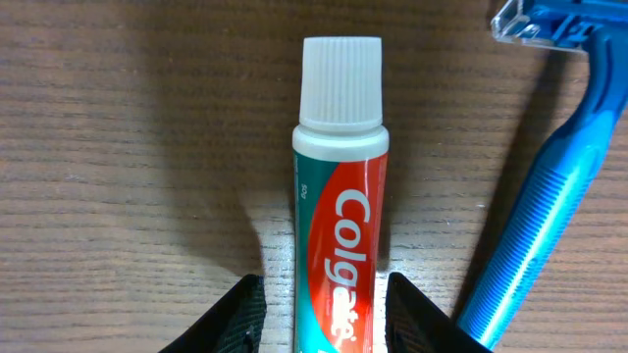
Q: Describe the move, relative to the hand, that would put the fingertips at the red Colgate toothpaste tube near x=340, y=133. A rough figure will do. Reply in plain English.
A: Estimate: 0 inches right, 2 inches up and 0 inches back.
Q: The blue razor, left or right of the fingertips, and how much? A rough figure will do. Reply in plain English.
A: Close to 2 inches right.
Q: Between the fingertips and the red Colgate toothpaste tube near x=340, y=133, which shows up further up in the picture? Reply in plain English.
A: In the picture, the red Colgate toothpaste tube near x=340, y=133 appears further up.
